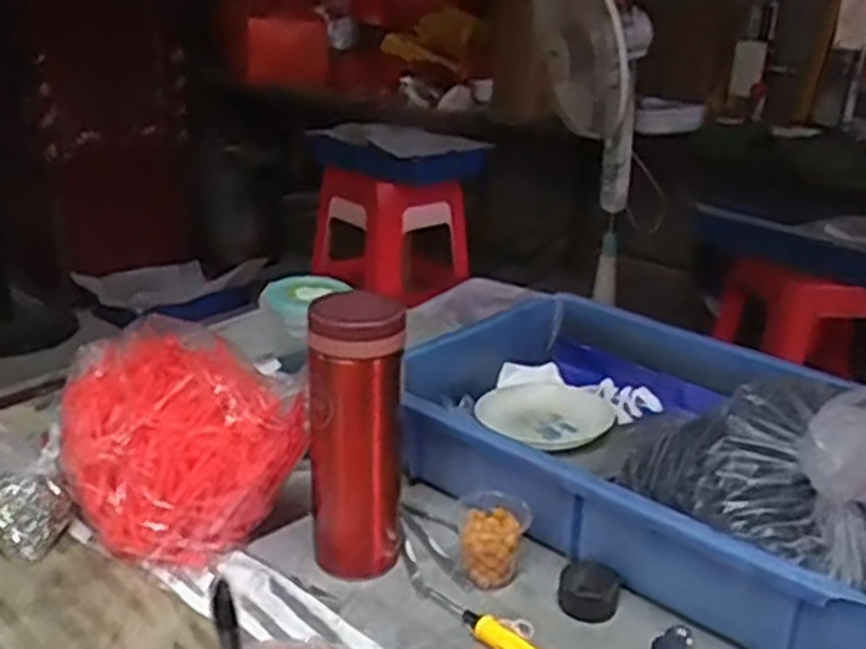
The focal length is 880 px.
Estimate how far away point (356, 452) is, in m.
0.539
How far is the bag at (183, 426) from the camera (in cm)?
62.0
